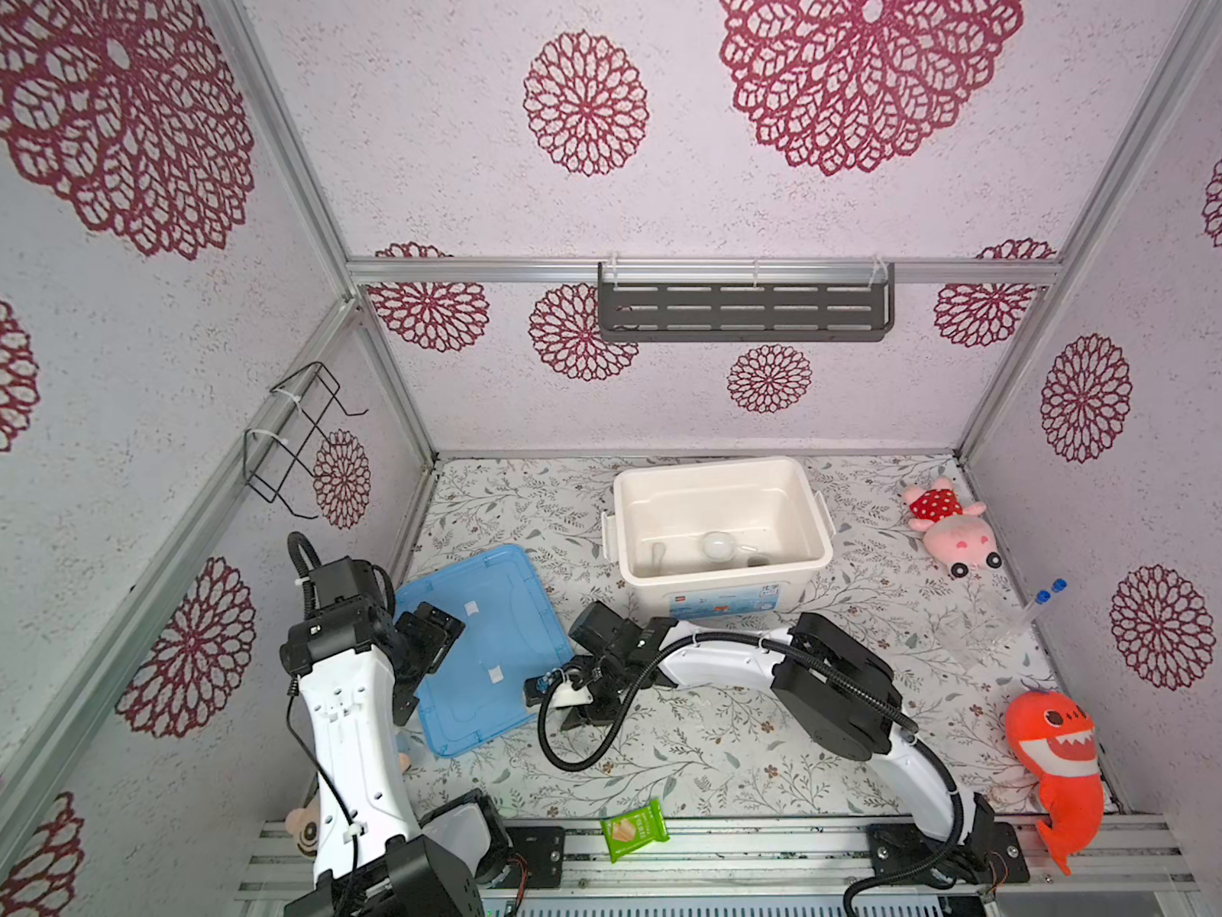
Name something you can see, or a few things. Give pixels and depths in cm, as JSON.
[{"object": "red shark plush toy", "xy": [1050, 733], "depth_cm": 77.4}, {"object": "green snack packet", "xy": [642, 826], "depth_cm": 76.8}]
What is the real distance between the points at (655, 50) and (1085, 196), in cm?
68.0
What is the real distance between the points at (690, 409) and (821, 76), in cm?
60.3
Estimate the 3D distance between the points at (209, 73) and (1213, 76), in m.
1.24
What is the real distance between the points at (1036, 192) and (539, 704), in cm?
104.9
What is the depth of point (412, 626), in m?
0.69
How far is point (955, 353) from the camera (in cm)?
110.4
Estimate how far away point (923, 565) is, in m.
1.06
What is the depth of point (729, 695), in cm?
90.0
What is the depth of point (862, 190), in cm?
86.8
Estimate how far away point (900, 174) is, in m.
0.85
